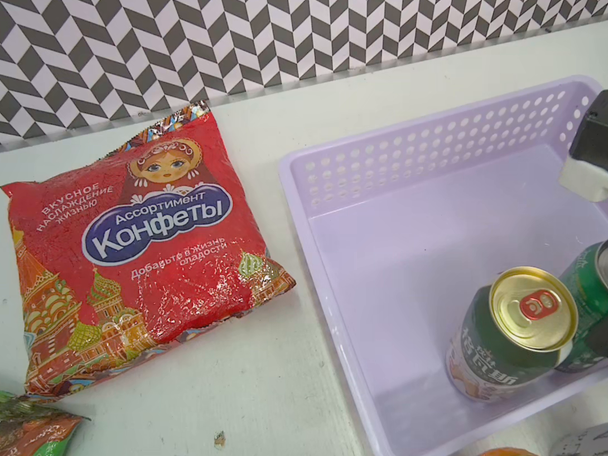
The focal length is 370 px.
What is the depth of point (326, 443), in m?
0.298
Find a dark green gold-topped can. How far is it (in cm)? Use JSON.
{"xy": [516, 336], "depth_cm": 23.7}
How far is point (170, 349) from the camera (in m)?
0.330
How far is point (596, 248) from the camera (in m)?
0.267
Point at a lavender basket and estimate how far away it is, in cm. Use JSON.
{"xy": [424, 139], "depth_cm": 38.4}
